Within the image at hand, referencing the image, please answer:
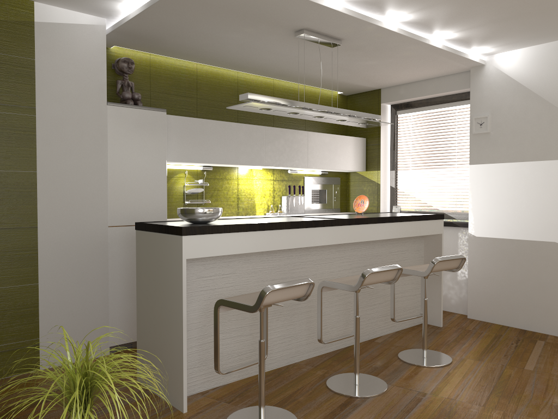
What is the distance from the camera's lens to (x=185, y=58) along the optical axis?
187 inches

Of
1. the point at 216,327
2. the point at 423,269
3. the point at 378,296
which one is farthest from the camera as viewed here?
the point at 378,296

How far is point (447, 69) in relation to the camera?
5.18m

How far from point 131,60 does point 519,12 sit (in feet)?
10.7

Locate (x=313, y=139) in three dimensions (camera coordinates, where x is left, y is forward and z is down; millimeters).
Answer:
(-407, 5689, -818)

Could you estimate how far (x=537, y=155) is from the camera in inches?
182

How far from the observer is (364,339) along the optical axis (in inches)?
172

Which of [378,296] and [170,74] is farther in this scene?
[170,74]

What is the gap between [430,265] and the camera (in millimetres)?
3617

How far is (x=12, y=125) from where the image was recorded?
3494mm

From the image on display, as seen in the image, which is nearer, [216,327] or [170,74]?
[216,327]

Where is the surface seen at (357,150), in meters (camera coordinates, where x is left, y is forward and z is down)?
(-1.00, 6.21, -0.76)

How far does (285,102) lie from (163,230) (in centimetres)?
145

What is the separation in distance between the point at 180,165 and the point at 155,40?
123cm

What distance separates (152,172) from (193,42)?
3.93ft

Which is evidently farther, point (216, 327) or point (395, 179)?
point (395, 179)

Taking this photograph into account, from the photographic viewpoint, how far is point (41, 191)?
3.63 metres

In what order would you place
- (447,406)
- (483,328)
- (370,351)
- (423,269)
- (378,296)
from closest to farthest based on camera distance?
(447,406) → (423,269) → (370,351) → (378,296) → (483,328)

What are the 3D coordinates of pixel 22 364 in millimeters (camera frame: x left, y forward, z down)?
(1896, 3573, 1142)

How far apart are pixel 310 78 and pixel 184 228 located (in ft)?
10.8

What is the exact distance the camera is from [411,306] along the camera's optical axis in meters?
4.86

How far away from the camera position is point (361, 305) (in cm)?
434

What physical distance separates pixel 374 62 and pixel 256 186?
1.86 m
